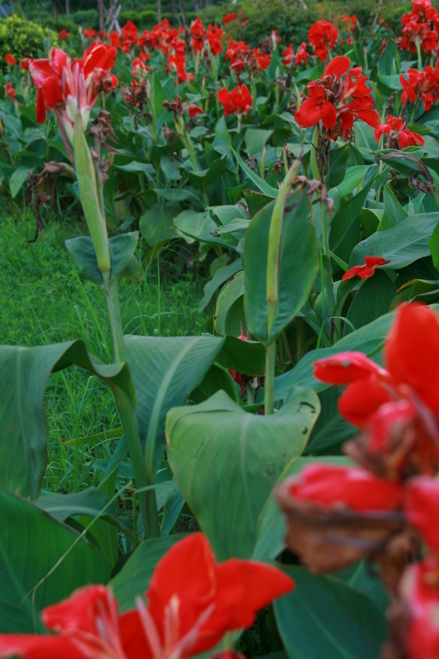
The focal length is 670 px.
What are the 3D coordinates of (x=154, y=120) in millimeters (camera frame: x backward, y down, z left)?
(-3839, -1197, 370)

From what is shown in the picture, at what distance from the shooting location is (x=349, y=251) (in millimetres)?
2144

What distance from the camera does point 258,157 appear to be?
3.34 m

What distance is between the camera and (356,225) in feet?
6.89

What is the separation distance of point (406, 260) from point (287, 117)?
2.37m

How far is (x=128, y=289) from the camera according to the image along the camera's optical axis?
3042mm

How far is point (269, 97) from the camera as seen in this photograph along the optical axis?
4.61m

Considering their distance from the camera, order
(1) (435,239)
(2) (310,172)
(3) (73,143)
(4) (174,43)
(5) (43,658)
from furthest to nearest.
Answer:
(4) (174,43), (2) (310,172), (1) (435,239), (3) (73,143), (5) (43,658)

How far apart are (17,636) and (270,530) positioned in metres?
0.29

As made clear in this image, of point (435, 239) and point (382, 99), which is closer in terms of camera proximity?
point (435, 239)

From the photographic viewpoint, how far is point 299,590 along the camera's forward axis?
2.20 feet

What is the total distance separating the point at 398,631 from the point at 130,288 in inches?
110

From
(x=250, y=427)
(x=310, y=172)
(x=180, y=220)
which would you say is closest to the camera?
(x=250, y=427)

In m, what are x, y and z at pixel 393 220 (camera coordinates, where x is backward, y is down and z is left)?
(-1.95, -0.32, -0.51)

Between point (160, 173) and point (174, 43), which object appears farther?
point (174, 43)

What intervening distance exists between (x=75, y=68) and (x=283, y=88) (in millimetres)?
3051

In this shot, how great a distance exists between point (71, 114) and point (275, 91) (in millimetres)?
3676

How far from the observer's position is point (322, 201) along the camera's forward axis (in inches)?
56.9

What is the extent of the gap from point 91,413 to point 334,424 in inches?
45.4

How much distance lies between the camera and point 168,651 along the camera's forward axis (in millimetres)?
441

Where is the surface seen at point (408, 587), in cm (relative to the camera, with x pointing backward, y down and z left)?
(-33, 13, -10)

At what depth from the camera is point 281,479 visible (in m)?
0.78

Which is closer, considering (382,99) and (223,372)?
(223,372)
